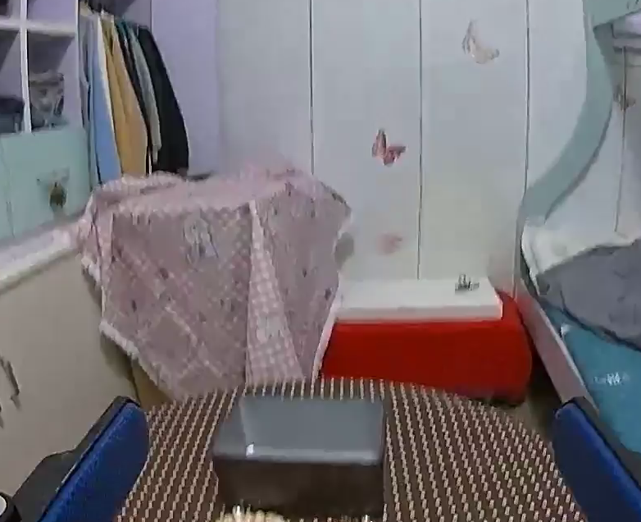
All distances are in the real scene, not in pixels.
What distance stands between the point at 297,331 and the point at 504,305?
774mm

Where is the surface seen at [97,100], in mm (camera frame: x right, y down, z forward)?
(-648, -459, 1310)

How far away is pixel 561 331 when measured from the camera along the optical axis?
1310mm

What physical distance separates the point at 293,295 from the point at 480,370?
2.324ft

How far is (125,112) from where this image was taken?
4.568 feet

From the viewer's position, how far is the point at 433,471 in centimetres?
44.7

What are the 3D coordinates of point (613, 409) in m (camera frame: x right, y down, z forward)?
(0.623, 0.319, 0.921)

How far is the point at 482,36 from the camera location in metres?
1.61

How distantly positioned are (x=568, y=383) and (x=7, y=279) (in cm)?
136.3

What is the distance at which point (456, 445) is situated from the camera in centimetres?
48.1

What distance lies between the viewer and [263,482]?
391mm

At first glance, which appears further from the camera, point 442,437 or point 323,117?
point 323,117

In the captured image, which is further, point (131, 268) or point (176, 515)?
point (131, 268)

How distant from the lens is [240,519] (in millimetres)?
389

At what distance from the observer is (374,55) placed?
5.566ft

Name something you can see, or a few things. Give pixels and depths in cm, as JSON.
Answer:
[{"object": "closed grey jewelry box", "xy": [302, 453], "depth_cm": 38.8}]

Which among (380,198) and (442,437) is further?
(380,198)

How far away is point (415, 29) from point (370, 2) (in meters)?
0.19
